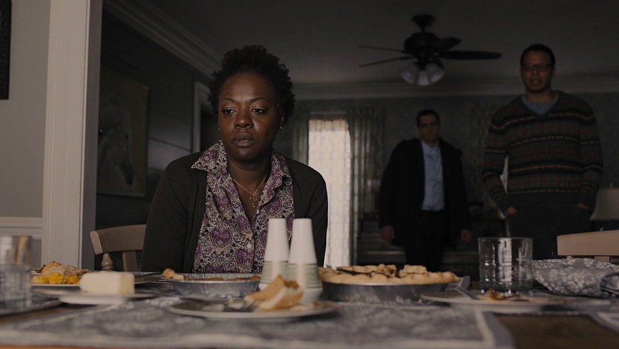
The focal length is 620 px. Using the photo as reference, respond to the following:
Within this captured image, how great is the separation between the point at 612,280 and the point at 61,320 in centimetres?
94

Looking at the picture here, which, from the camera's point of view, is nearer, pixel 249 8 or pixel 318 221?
pixel 318 221

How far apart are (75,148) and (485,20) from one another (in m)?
4.55

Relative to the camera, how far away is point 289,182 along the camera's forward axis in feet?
6.63

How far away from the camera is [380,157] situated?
911cm

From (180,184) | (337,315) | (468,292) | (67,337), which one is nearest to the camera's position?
(67,337)

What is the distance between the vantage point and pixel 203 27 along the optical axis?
6.40 meters

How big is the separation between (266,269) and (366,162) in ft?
27.0

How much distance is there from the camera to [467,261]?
579cm

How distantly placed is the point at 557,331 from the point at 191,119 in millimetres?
6722

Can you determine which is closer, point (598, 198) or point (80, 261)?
point (80, 261)

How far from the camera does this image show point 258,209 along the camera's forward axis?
1.91 m

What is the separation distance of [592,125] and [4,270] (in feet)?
9.24

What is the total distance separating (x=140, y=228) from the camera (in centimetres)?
207

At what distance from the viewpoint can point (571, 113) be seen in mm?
3001

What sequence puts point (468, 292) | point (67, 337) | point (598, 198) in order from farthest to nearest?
point (598, 198) → point (468, 292) → point (67, 337)

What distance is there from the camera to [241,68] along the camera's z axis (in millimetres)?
1961

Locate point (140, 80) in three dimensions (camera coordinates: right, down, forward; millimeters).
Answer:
(-1584, -881, 5825)

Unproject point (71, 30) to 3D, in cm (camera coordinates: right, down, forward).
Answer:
(-113, -68, 294)

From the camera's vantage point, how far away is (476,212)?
26.4ft

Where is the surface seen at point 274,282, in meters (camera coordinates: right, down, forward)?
(-0.05, 0.15, 0.87)

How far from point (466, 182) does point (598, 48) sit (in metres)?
2.58

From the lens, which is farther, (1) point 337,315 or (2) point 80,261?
(2) point 80,261
